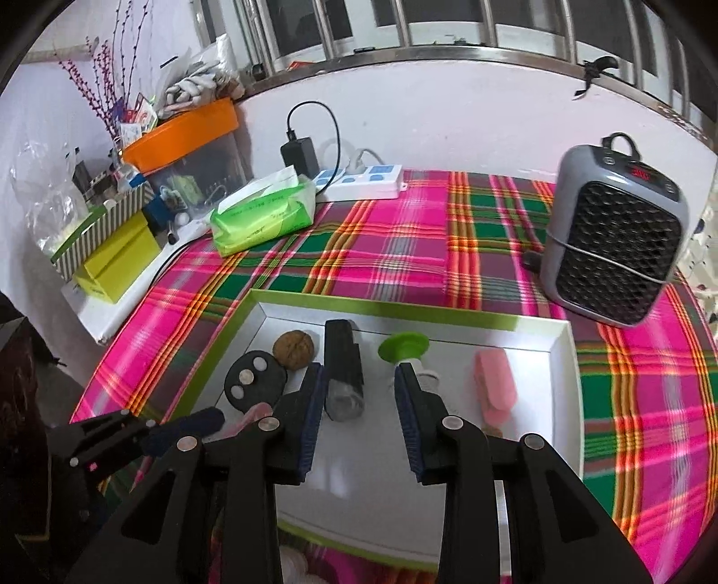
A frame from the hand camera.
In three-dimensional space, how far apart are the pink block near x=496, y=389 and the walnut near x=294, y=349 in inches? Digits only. 5.2
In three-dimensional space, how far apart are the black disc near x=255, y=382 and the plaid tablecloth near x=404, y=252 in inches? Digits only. 7.2
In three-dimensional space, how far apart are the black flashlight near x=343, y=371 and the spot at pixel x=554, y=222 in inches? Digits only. 6.9
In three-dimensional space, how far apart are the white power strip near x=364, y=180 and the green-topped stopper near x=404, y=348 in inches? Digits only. 10.8
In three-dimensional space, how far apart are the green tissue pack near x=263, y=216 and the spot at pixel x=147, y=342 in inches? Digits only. 8.2
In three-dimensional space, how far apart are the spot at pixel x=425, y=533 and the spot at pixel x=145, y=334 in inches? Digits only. 13.4
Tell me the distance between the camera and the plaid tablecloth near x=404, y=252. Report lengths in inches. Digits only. 10.5
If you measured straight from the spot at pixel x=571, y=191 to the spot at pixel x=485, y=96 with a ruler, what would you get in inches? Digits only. 12.2
